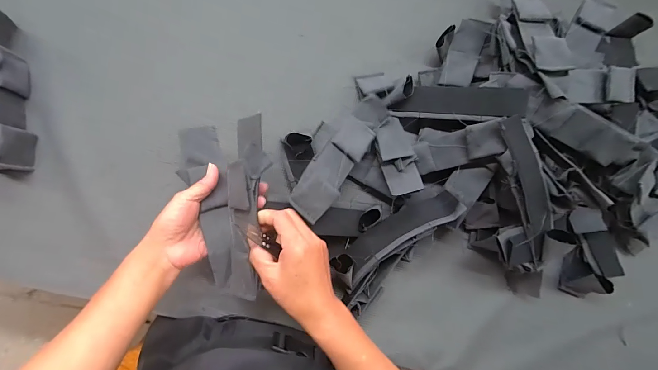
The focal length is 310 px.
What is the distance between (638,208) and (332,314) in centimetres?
47.7

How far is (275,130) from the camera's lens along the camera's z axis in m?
0.44

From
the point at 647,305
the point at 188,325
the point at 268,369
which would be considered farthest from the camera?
the point at 647,305

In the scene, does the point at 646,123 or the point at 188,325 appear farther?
the point at 646,123

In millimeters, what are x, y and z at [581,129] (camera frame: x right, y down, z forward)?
(340, -75, 414)

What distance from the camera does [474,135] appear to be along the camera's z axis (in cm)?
39.7

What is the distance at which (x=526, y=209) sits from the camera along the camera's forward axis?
1.251 ft

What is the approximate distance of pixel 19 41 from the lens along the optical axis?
0.41 m

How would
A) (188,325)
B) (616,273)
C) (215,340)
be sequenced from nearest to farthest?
(215,340) < (188,325) < (616,273)

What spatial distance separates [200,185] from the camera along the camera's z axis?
0.35 metres

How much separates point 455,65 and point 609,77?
20.1 centimetres

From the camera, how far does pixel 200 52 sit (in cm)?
47.8

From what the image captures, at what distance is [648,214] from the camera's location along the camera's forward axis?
17.98 inches

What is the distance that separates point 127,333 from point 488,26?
0.59 metres

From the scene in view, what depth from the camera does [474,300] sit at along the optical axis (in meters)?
0.48

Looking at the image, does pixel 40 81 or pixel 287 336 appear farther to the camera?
pixel 40 81

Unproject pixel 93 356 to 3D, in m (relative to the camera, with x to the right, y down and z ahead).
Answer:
(-0.203, 0.148, 0.266)

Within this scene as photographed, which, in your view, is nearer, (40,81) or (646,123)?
(40,81)

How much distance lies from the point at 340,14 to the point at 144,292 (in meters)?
0.50

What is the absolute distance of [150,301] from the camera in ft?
1.01

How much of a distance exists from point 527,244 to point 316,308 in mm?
285

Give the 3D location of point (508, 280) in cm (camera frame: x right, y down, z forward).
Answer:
(27.9, 14.8, 47.7)

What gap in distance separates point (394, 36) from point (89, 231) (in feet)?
1.80
